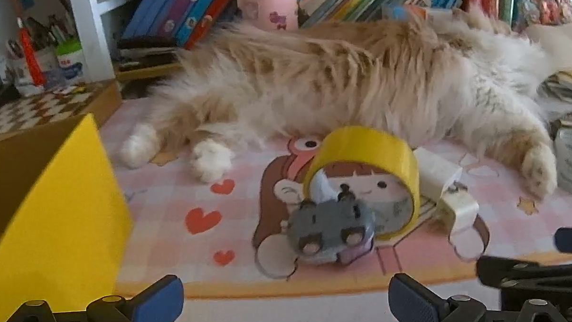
For the small grey toy, the width is six centimetres.
The photo places the small grey toy at a depth of twenty-four centimetres.
